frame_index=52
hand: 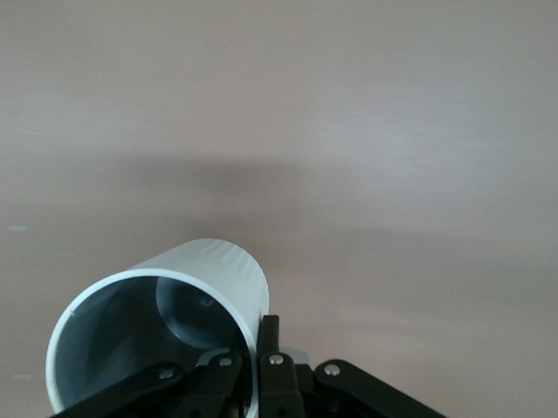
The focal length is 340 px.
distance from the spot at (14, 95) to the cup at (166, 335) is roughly 32.7cm
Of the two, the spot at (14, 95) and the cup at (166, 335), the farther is the spot at (14, 95).
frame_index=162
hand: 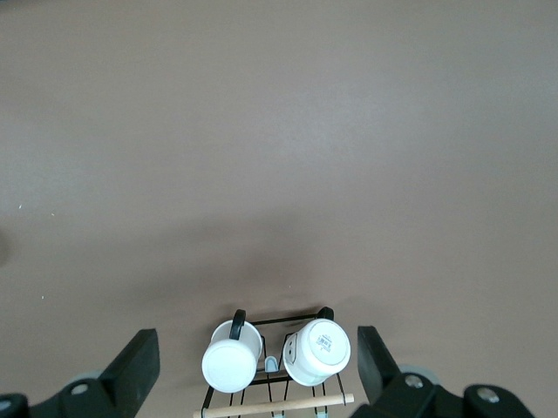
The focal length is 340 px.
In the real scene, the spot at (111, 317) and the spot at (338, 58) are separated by 66.2cm, point to point.
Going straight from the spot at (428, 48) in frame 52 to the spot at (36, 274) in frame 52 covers 47.6cm.
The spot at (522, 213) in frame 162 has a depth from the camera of 63.5cm.
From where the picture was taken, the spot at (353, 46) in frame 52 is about 31.1cm away.
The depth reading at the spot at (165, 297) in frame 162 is 66.4cm.
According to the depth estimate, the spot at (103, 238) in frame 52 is 36.7cm from the camera.
